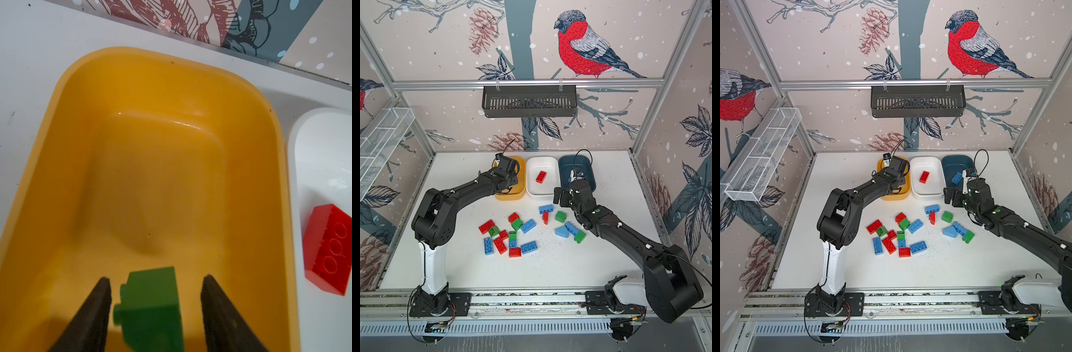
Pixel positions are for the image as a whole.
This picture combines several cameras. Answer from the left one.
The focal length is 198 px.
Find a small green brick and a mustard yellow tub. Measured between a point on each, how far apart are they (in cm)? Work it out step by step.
Small green brick: pixel (152, 301), depth ≈ 8.9 cm
Mustard yellow tub: pixel (280, 170), depth ≈ 13.6 cm
Gap in the image plane ≈ 10.3 cm
Depth gap = 13.6 − 8.9 = 4.7 cm
Total distance = √(gap in the image plane² + depth gap²) = √(10.3² + 4.7²) = 11.3 cm
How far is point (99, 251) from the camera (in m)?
0.163
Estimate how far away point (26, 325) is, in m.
0.127
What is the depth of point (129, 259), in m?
0.164
